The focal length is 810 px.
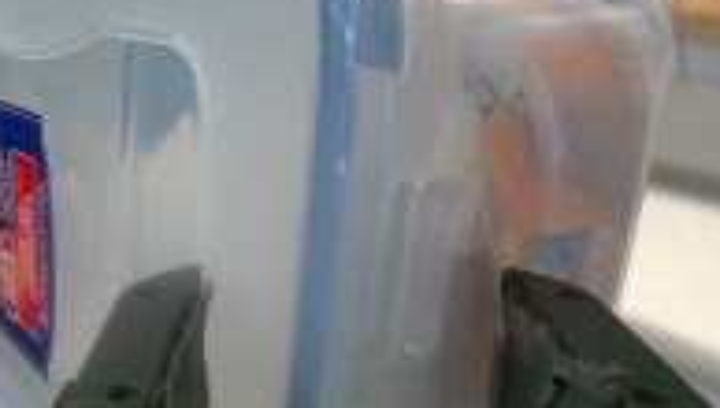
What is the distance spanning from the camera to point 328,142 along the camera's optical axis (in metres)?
0.083

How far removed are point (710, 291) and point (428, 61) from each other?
10.93 inches

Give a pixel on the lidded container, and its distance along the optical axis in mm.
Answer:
(228,135), 97 mm

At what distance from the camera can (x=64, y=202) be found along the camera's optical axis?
0.163m

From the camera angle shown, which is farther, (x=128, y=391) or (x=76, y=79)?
(x=76, y=79)

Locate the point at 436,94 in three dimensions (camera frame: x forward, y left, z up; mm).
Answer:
(86, -7, 11)

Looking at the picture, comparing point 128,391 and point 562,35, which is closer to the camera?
point 128,391

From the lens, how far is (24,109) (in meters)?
0.176

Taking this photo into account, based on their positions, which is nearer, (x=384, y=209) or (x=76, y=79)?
(x=384, y=209)

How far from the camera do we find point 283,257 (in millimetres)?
89

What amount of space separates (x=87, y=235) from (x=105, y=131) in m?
0.027

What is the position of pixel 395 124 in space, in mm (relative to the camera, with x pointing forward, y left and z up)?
(83, -3, 8)

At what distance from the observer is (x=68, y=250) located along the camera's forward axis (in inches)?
6.47

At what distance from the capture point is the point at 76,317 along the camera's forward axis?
0.538 feet

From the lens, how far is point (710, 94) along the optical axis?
420 millimetres

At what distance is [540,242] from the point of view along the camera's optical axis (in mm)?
122

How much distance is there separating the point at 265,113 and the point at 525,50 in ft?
0.116

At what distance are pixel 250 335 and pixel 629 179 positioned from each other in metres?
0.076
